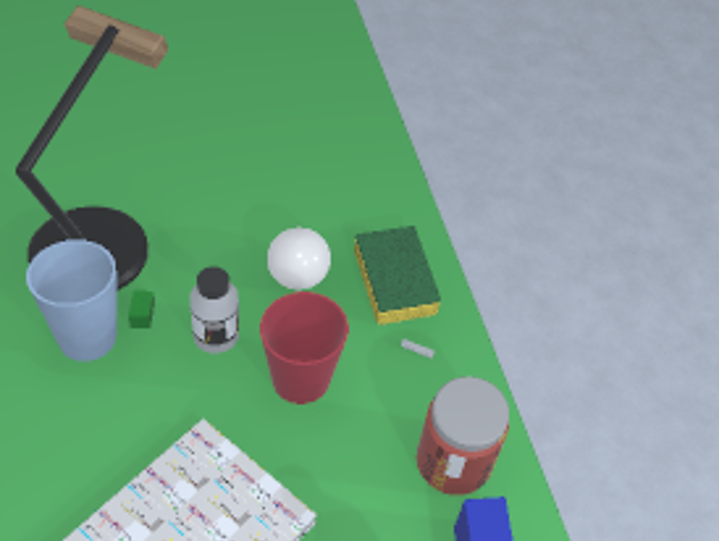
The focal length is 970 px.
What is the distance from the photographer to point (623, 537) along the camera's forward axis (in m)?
1.620

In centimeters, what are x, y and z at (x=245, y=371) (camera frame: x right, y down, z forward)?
(-11.3, 10.2, 101.8)

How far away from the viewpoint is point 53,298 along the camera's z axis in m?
0.993

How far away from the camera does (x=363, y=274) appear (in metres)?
1.090

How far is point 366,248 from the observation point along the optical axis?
42.78 inches

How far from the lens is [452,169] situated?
2.101 m

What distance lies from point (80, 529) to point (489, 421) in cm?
36.6

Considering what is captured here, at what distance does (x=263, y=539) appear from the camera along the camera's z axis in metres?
0.896

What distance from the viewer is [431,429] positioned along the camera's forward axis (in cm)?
89.4

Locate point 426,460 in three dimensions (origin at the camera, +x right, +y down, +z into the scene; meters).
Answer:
(0.064, 0.180, 0.928)

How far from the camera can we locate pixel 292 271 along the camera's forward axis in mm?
1038

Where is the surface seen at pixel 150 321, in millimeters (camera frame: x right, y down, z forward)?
(-210, 52, 1042)

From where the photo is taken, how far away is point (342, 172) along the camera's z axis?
119.3 centimetres
